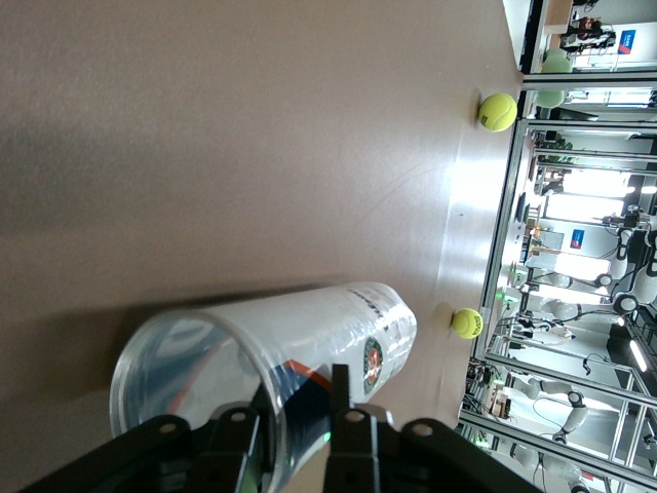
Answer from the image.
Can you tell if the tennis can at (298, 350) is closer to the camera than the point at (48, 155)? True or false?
False.
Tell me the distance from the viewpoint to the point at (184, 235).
17.9 cm.
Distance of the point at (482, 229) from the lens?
114.1 cm.
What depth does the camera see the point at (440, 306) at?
76.8 cm.
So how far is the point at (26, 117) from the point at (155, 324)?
8.7 cm.
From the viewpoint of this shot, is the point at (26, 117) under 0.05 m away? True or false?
False.
